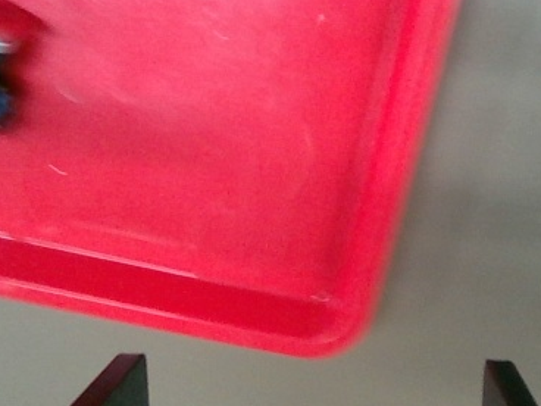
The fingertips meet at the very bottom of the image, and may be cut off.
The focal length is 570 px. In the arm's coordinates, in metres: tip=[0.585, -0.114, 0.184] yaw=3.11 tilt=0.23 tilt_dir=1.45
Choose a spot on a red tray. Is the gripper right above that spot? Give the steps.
Red tray: at (197, 174)
Going straight down, the gripper lands at: (340, 183)
Error right in the picture ≈ -0.086 m
Error up in the picture ≈ 0.007 m
Picture right, in the arm's axes = (cos(yaw), sin(yaw)) = (cos(3.11), sin(3.11)) = (-1.000, 0.032)
Picture up, in the arm's axes = (-sin(yaw), cos(yaw)) = (-0.032, -1.000)
Move = error right × picture right + error up × picture up = -0.086 × (-1.000, 0.032) + 0.007 × (-0.032, -1.000) = (0.086, -0.010) m
New position = tip + move = (0.585, -0.114) + (0.086, -0.010) = (0.671, -0.124) m
Distance to move = √(0.086² + (-0.010)²) = 0.087 m
Lined up (within 0.02 m)? 0.087 ≥ 0.02, so no
